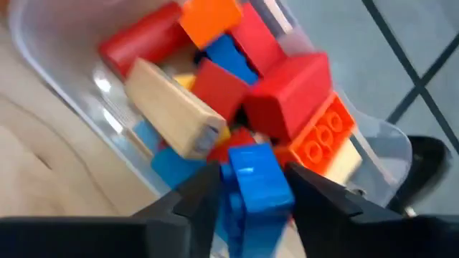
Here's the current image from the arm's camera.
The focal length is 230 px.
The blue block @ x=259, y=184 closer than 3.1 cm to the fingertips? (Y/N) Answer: Y
